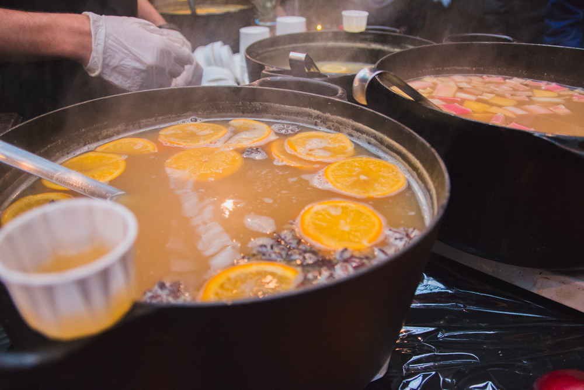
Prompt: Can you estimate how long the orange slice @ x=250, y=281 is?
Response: 72 mm.

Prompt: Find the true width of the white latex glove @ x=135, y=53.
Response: 109 mm.

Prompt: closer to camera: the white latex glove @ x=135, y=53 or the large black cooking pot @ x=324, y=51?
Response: The white latex glove.

